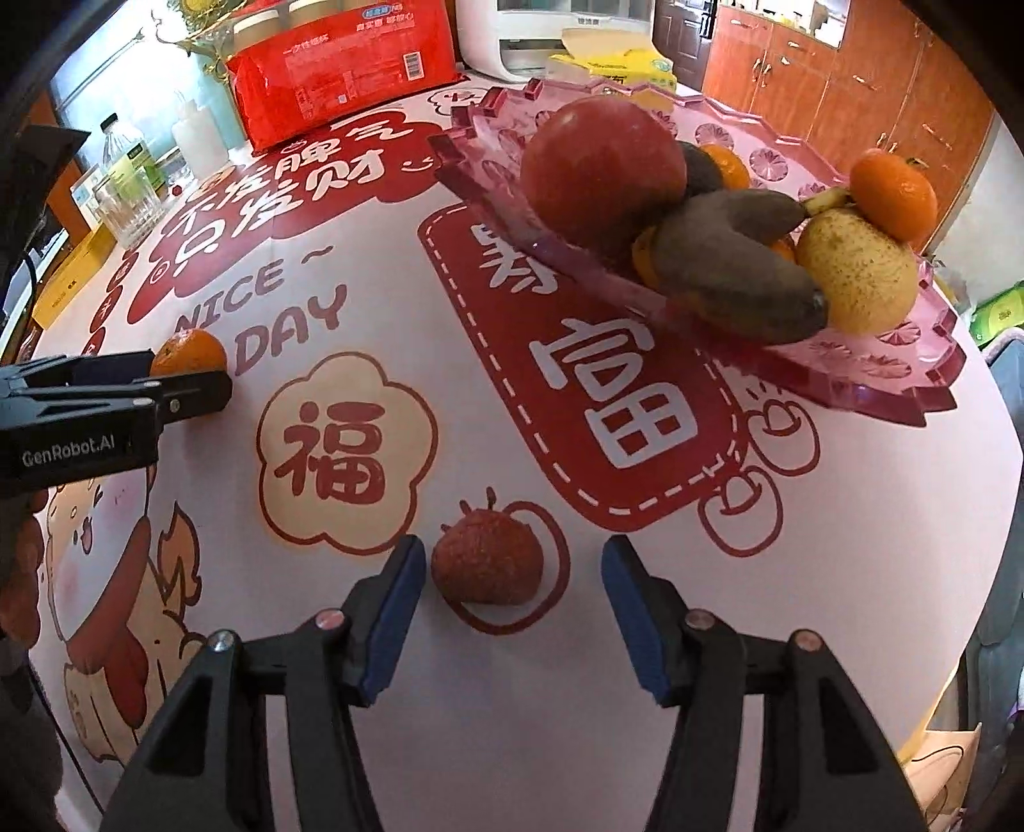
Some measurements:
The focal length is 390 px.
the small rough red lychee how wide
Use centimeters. about 3.2 centimetres
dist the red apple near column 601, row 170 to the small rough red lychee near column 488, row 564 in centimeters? about 12.7 centimetres
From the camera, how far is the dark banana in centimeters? about 7.1 centimetres
